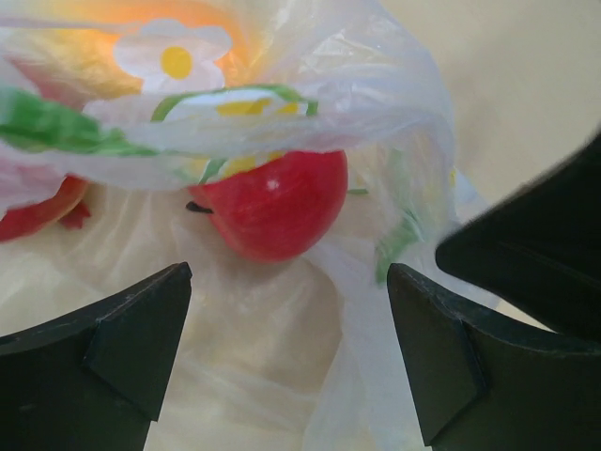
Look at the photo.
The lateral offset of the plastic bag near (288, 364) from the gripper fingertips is 1 mm to the right.
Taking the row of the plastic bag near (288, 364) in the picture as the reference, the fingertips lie above it.
